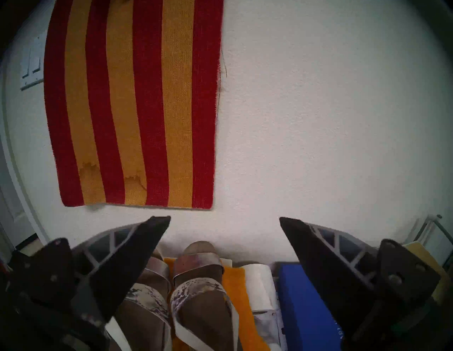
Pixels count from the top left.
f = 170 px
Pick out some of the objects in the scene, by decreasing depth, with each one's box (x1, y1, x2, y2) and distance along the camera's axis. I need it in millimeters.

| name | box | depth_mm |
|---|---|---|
| white paper roll | [242, 264, 277, 312] | 350 |
| orange cloth | [164, 258, 270, 351] | 316 |
| red yellow striped cloth | [44, 0, 223, 209] | 273 |
| blue box | [278, 264, 343, 351] | 269 |
| brown strap sandal | [170, 241, 239, 351] | 190 |
| brown strap sandal | [106, 251, 172, 351] | 170 |

